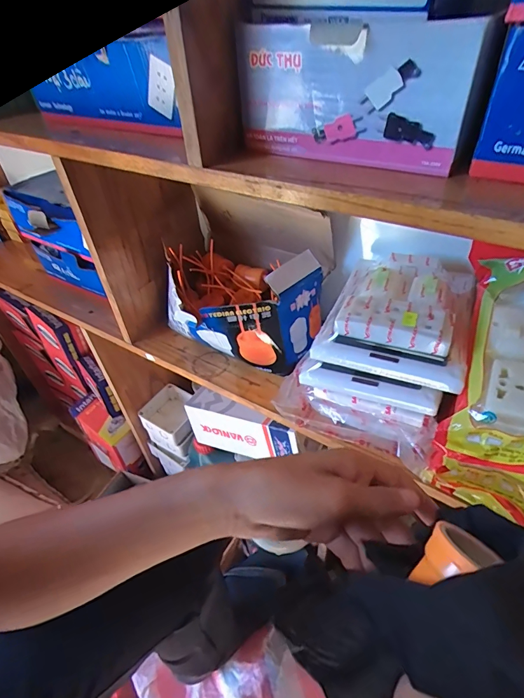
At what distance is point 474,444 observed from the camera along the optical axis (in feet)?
1.045

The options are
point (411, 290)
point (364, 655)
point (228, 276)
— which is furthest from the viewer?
point (228, 276)

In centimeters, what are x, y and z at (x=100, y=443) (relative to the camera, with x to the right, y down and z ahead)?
(-39.0, 22.8, 94.3)

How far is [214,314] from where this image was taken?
0.493 metres

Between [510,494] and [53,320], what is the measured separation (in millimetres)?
850

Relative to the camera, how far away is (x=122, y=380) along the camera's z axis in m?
0.816

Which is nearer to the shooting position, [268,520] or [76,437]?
[268,520]

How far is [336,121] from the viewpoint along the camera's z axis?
300 millimetres

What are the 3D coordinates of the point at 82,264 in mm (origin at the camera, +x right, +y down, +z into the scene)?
(-304, -144, 665)

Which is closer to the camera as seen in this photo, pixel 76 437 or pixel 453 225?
pixel 453 225

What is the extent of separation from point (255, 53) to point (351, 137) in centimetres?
9.6

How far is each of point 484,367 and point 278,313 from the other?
0.241 metres

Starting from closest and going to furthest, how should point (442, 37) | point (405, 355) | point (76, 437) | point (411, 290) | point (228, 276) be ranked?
1. point (442, 37)
2. point (405, 355)
3. point (411, 290)
4. point (228, 276)
5. point (76, 437)

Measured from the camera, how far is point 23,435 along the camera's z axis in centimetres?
98.0

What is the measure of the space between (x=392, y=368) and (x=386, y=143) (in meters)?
0.187

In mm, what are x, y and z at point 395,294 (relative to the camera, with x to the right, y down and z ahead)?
(132, -54, 388)

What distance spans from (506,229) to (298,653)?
0.324 meters

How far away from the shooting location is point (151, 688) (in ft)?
2.304

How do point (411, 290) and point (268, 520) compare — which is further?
point (411, 290)

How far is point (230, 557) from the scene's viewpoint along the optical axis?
2.934ft

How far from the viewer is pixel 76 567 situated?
0.292 metres

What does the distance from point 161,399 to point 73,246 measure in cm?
42.1

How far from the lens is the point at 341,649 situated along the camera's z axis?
0.732 feet
